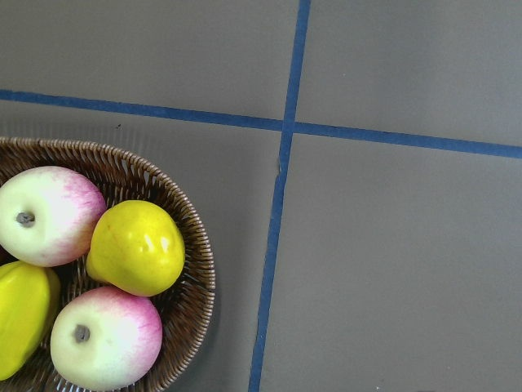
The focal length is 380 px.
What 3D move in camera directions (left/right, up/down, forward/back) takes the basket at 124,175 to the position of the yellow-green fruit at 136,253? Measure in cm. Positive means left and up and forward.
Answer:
-3.0, -6.0, -5.9
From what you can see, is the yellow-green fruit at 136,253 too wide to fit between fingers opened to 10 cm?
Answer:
nope
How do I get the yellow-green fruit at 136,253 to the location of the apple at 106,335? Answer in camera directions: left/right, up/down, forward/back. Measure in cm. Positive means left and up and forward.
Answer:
2.4, -6.1, 0.5
